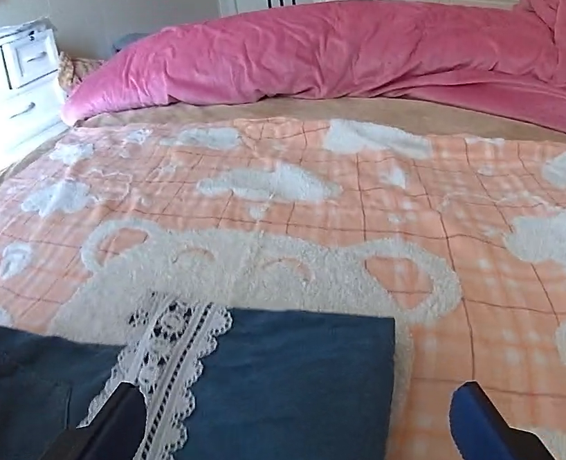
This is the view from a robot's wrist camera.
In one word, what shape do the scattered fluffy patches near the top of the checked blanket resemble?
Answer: Cloud
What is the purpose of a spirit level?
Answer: A spirit level is used to check whether a surface is perfectly horizontal or vertical.
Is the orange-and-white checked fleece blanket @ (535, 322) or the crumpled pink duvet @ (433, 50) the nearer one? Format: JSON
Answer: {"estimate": "orange-and-white checked fleece blanket"}
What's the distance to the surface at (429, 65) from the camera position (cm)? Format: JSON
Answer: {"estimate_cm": 73.0}
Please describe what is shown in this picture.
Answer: A dark blue piece of fabric with white lace trim lies on an orange checked blanket with a bear design, with a crumpled pink duvet behind it and two dark gripper tips at the bottom edge.
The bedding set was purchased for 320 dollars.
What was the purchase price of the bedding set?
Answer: The bedding set cost 320 dollars.
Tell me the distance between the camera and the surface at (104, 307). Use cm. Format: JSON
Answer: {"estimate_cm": 34.3}
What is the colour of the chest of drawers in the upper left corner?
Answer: White
